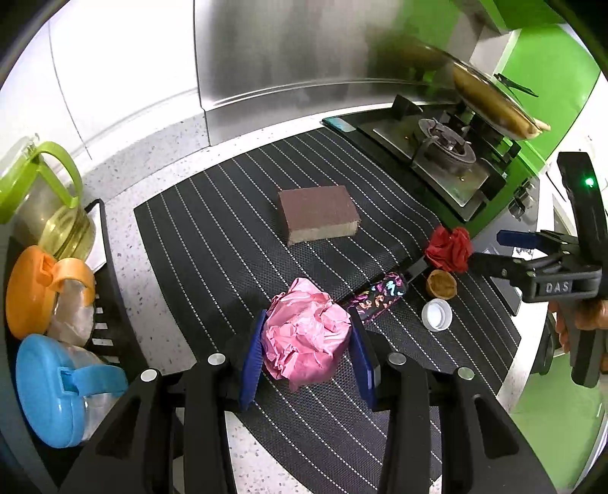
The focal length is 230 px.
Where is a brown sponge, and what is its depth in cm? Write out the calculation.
Pixel: (315, 213)
Edges: (316, 187), (324, 238)
Size in the image = √((324 - 316)² + (238 - 187)²) = 52 px
Physical size ≈ 5.2 cm
Distance from the camera = focal length · physical size / size in the image = 230 · 5.2 / 52 = 23.0 cm
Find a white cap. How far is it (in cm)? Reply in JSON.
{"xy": [437, 311], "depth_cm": 19.6}
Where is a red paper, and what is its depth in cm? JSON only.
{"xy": [448, 251], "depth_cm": 20.9}
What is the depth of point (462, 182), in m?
0.304
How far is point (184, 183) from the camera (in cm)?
24.3
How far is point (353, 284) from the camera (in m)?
0.208
